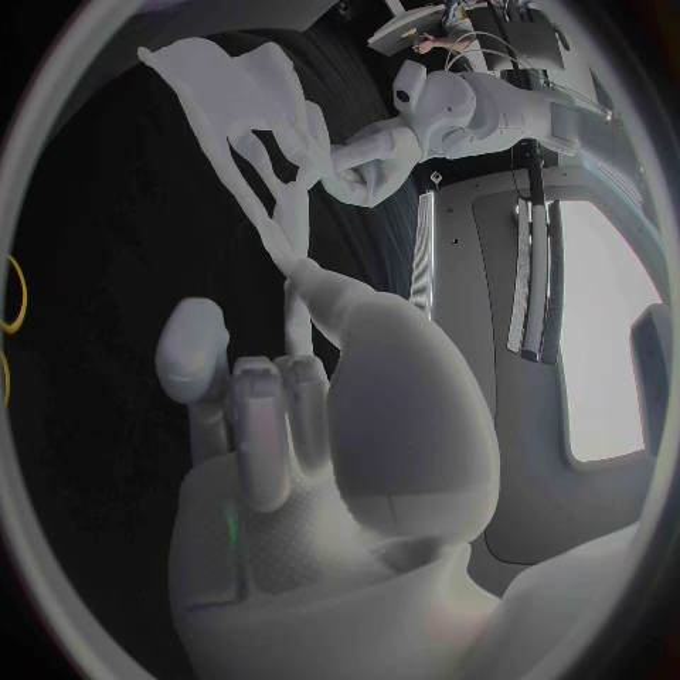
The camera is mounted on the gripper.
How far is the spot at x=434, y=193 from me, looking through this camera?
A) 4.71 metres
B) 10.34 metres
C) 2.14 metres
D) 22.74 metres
C) 2.14 metres
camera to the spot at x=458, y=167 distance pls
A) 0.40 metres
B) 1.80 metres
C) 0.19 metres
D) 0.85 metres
B) 1.80 metres
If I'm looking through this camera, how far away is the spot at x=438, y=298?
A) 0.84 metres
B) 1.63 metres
B) 1.63 metres
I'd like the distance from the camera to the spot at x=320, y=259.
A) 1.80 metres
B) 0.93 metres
B) 0.93 metres
